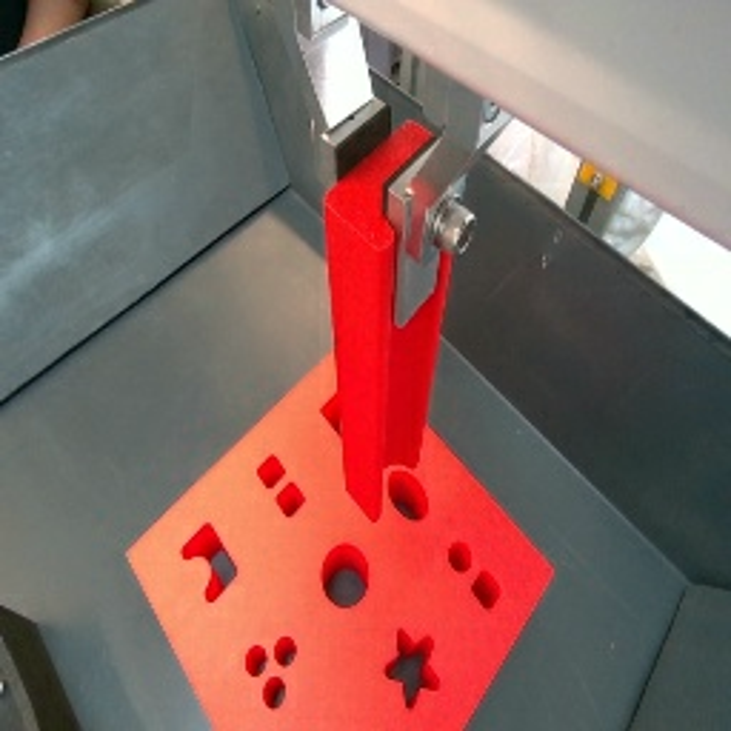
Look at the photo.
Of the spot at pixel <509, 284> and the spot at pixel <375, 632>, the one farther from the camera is the spot at pixel <509, 284>.
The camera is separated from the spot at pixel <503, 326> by 43.2 cm.
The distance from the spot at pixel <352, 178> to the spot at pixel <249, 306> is 38.9 cm.
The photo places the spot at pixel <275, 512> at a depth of 34.7 cm.
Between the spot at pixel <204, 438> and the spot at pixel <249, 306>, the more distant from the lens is the spot at pixel <249, 306>.
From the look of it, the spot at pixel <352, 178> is 12.7 cm from the camera.
